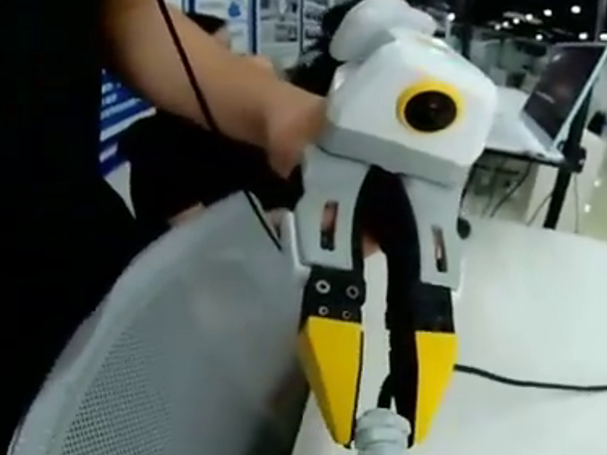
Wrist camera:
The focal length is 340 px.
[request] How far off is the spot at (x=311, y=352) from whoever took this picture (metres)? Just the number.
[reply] 0.119
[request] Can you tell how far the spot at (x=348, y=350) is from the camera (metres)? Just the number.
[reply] 0.118
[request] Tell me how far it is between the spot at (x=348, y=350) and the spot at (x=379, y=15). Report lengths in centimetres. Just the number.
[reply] 14.2
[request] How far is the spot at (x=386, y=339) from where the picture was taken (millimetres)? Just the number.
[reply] 353
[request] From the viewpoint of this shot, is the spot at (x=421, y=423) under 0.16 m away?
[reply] yes
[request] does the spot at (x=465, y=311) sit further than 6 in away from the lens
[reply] yes
